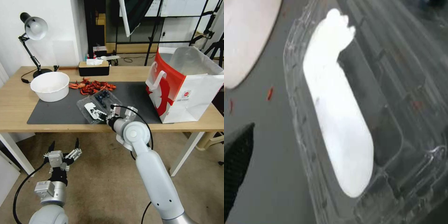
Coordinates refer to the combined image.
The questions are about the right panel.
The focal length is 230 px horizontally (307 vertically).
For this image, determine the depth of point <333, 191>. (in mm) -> Maybe 170mm.
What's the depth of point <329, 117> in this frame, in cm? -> About 16.2cm.
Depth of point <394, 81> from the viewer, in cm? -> Approximately 14.7cm.
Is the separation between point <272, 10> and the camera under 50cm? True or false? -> true
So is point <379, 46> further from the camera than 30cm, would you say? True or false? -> false
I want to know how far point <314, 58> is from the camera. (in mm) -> 197mm from the camera.
